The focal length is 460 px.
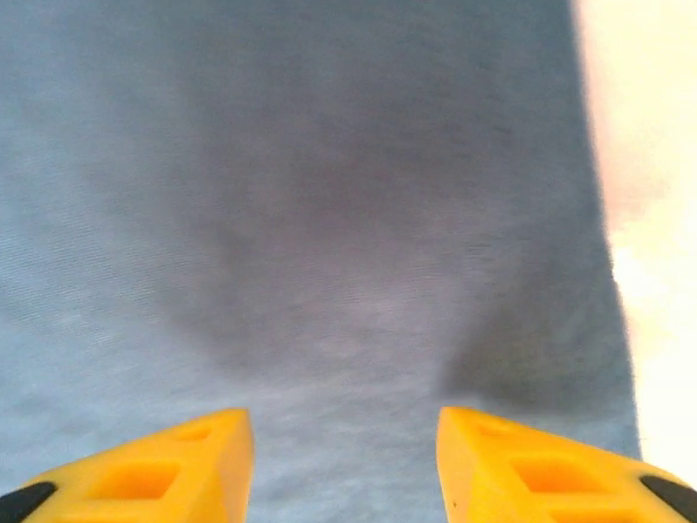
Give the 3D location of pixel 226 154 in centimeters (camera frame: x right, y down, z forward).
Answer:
(-2.2, -1.9, 8.1)

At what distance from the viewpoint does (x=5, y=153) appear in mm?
86

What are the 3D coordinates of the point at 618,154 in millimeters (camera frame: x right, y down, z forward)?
(42, -17, 72)

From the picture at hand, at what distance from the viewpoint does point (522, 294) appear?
0.284 ft

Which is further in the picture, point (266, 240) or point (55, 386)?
point (55, 386)

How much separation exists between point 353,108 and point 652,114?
4.5 cm

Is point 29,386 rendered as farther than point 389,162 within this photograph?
Yes

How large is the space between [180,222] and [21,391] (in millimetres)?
77

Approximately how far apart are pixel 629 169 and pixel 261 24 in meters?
0.061

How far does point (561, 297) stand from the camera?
0.086 metres

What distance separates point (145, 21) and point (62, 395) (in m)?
0.099

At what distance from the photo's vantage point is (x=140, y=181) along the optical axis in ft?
0.280

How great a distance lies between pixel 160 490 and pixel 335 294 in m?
0.045

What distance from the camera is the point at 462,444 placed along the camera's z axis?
0.077 metres

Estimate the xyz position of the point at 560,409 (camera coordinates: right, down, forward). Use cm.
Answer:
(4.5, 3.2, 9.9)

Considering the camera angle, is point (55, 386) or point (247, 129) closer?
point (247, 129)

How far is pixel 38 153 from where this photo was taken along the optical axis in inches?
3.35

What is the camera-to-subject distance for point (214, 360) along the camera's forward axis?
10.6cm

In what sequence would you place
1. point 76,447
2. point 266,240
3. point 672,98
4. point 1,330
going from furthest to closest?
point 76,447 > point 1,330 > point 266,240 > point 672,98

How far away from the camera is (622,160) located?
0.238ft

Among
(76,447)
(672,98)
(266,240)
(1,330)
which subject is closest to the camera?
(672,98)

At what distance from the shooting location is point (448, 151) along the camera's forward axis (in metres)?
0.075

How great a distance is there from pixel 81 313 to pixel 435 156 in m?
0.086
